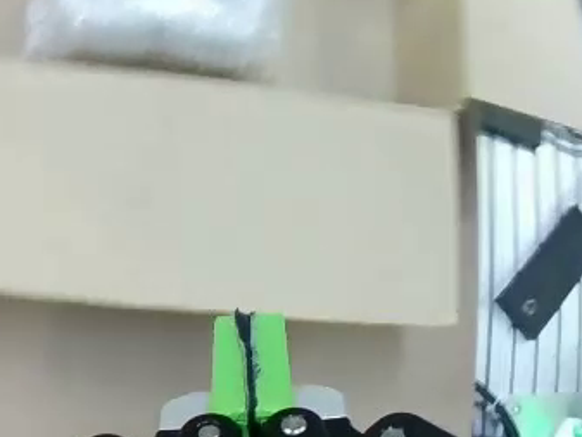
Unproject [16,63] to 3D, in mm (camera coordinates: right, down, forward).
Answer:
(-154, -88, 323)

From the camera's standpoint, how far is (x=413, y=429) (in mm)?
105

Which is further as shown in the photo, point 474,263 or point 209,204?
point 474,263

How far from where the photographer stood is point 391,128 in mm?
363

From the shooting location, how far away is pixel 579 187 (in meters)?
0.683

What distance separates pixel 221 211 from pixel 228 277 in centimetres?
3.5

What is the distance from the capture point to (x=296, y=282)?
0.326 metres

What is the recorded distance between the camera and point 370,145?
0.357m

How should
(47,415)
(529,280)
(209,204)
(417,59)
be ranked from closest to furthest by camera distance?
1. (209,204)
2. (47,415)
3. (417,59)
4. (529,280)

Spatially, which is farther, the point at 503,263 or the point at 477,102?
the point at 503,263

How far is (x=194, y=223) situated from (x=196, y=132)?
0.170ft

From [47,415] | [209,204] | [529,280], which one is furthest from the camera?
[529,280]

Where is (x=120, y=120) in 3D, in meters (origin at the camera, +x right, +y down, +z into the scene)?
(-0.092, -0.053, 0.328)

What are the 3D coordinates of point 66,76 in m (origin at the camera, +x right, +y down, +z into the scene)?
(-0.125, -0.079, 0.328)

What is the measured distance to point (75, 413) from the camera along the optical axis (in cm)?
38.3

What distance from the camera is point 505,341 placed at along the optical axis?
61.9 centimetres

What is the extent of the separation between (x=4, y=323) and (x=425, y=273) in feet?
0.893

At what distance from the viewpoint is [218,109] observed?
34.2 centimetres

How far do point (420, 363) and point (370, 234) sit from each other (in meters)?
0.147

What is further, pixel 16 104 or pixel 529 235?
pixel 529 235

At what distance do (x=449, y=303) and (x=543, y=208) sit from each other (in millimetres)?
381

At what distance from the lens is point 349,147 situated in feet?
1.161

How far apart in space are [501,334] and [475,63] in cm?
33.8
